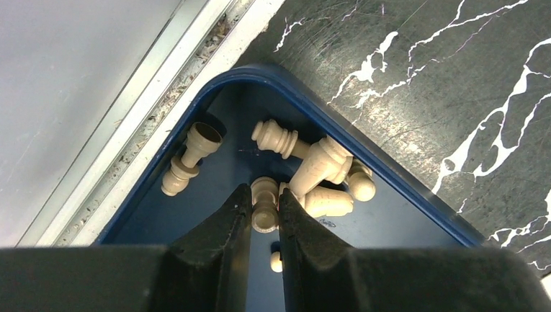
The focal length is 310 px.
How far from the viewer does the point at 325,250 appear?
0.074 m

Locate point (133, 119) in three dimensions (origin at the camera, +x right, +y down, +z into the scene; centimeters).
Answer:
(-8.9, -2.3, 19.3)

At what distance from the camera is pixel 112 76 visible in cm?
17.6

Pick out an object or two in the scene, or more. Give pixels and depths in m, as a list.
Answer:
- dark blue tray (415,219): 0.170 m

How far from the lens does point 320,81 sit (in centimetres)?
15.3

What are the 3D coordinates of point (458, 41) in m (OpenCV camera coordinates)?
(0.084, -0.053, 0.144)

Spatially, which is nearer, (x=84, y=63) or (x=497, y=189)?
(x=84, y=63)

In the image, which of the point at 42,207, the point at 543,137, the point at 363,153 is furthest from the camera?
the point at 42,207

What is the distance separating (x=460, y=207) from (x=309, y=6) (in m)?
0.131

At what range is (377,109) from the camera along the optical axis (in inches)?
6.12

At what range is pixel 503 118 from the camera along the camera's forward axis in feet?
0.502

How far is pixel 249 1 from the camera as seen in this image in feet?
0.525

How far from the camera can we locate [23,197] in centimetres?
19.5

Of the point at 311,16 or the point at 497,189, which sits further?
the point at 497,189

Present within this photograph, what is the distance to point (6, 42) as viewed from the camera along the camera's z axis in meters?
0.097

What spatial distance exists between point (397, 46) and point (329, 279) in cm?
13.2

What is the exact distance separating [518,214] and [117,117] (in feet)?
0.787

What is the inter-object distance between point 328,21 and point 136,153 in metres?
0.143
